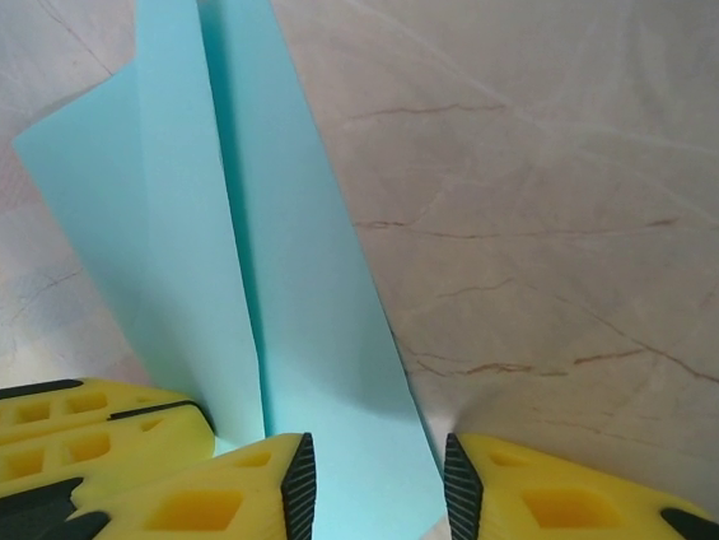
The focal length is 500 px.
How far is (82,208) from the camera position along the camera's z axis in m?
0.133

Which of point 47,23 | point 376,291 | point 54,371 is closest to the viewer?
point 376,291

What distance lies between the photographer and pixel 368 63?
0.229 feet

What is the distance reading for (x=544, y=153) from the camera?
0.061 meters

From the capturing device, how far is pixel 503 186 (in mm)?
66

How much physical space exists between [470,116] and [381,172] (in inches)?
0.66

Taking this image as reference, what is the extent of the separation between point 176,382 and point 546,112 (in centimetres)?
12.5

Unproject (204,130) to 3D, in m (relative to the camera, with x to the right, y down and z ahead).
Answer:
(-0.029, -0.026, 0.093)

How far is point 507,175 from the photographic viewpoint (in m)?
0.065

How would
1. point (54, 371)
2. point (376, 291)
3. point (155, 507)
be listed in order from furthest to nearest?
point (54, 371) → point (376, 291) → point (155, 507)

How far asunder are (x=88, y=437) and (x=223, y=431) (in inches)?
1.34

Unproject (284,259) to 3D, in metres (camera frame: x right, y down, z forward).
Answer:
(-0.014, -0.002, 0.097)

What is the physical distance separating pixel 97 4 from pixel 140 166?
0.104ft

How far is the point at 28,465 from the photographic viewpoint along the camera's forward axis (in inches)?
4.42

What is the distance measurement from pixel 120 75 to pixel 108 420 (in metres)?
0.083

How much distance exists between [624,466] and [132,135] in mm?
111

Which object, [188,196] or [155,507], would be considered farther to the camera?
[188,196]

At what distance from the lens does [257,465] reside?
78 mm

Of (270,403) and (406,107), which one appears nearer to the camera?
(406,107)

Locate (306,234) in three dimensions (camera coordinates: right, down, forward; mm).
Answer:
(-10, -6, 91)

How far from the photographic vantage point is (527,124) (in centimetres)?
6.1

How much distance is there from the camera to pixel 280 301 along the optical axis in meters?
0.103

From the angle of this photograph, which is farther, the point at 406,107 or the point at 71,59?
the point at 71,59
